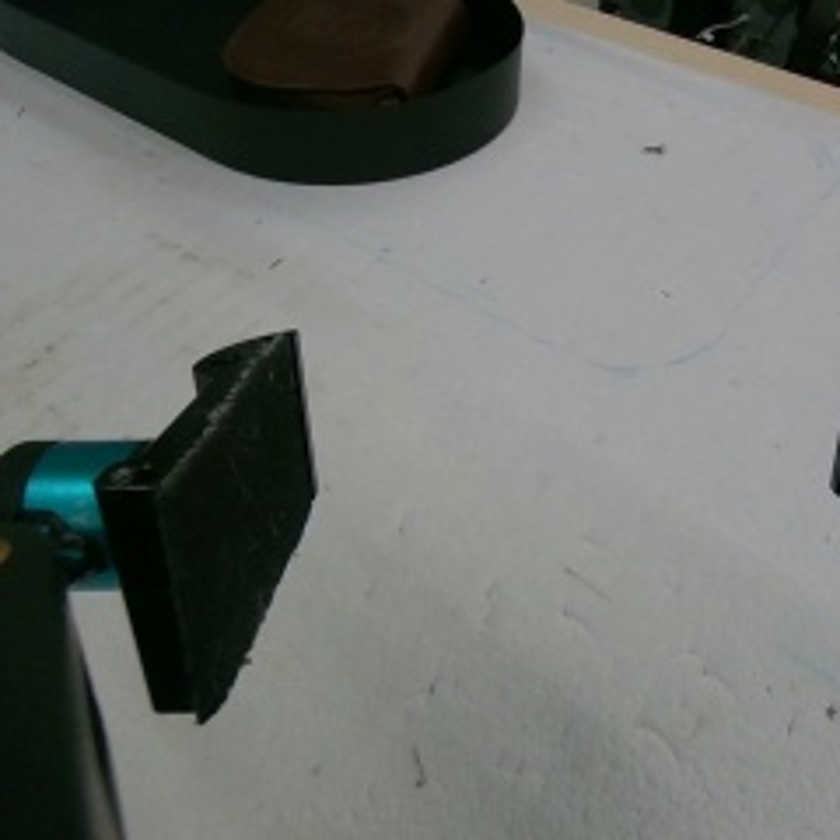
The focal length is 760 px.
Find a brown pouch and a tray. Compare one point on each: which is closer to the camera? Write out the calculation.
Brown pouch: at (341, 43), depth ~ 31.0 cm
Tray: at (295, 141), depth ~ 27.9 cm
Compare the depths: 27.9 < 31.0
Closer to the camera: tray
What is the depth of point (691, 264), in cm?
26.7
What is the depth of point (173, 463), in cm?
7.5
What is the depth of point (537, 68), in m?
0.365
